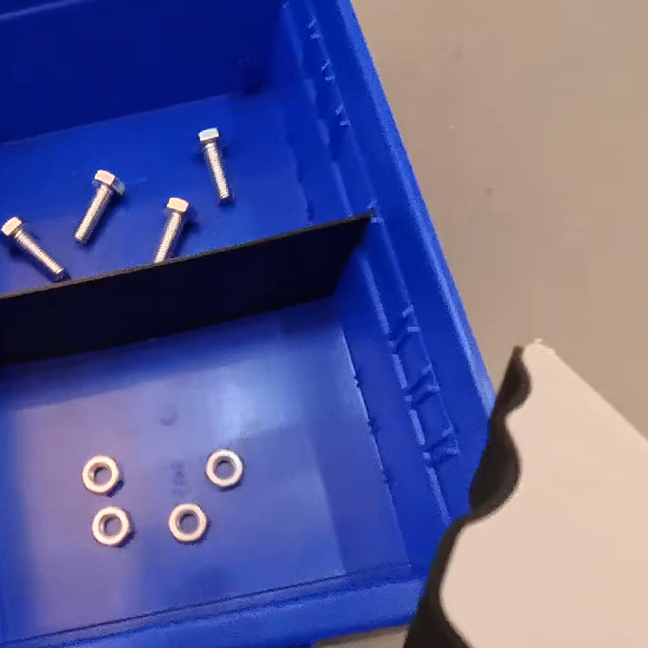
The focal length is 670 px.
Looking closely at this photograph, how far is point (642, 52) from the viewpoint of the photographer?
41.7 centimetres

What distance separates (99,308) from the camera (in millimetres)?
277

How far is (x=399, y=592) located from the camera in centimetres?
24.8

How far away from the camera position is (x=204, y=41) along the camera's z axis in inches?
13.52

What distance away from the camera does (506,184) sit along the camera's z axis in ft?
1.243
